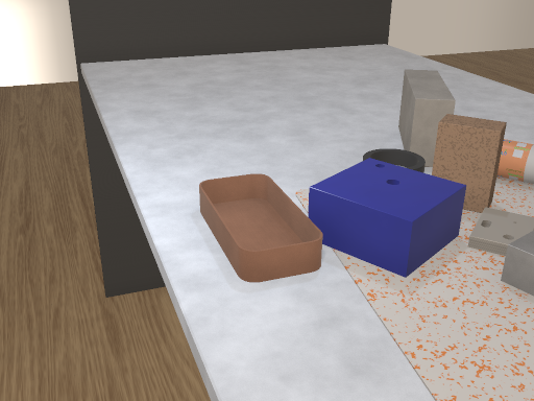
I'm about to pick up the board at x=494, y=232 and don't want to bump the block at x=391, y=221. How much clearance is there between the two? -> 1.7 centimetres.
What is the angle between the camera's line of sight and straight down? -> 65°.
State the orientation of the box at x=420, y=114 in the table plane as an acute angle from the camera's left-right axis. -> 83°.
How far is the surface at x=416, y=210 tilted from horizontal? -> 1°.
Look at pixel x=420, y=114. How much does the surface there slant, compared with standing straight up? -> 0°.
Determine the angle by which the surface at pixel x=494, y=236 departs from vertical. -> 88°.
